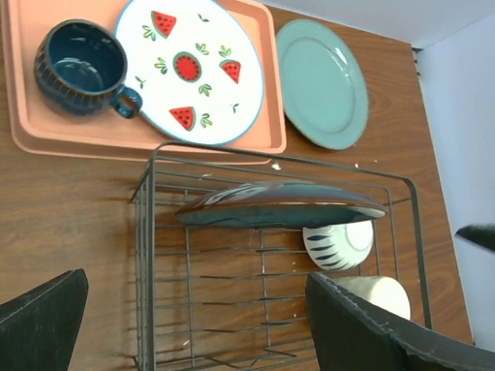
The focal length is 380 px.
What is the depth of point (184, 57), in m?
0.466
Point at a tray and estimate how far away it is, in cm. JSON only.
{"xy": [33, 8], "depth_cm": 38.8}
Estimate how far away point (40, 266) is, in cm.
37.2
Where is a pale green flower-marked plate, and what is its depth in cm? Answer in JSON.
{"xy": [324, 86], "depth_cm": 62.3}
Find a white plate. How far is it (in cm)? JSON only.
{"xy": [195, 71], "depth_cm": 47.1}
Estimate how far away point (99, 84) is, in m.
0.399
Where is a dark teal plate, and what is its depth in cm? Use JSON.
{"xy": [262, 204], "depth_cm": 29.0}
